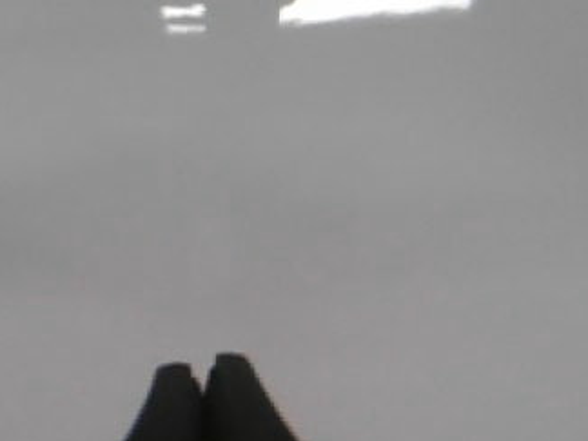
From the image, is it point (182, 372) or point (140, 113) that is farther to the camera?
point (140, 113)

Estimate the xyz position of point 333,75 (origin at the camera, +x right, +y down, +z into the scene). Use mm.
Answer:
(10, -39, 239)

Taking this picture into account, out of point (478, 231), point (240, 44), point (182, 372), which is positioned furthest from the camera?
point (478, 231)

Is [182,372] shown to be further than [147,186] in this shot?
No

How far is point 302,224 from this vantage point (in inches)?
9.99

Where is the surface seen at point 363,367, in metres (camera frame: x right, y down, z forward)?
(0.020, 0.044, 0.270)

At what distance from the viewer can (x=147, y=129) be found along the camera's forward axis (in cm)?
24.2

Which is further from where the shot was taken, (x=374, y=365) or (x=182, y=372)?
(x=374, y=365)

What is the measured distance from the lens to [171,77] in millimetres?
238

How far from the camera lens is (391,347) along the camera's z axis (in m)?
0.27

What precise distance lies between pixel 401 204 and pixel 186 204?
61mm

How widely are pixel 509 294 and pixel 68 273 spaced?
0.13m

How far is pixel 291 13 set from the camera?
23.3cm

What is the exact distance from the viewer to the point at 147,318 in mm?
261

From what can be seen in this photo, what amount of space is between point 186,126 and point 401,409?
10.8 cm

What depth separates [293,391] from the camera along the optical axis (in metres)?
0.27

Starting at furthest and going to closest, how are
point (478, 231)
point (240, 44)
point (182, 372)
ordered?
point (478, 231) → point (240, 44) → point (182, 372)

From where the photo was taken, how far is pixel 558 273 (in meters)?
0.26

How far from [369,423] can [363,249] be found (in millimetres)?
57

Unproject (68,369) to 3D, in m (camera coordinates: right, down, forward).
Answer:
(-0.068, 0.045, 0.266)

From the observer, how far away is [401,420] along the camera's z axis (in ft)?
0.91

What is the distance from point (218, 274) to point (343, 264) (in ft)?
0.12
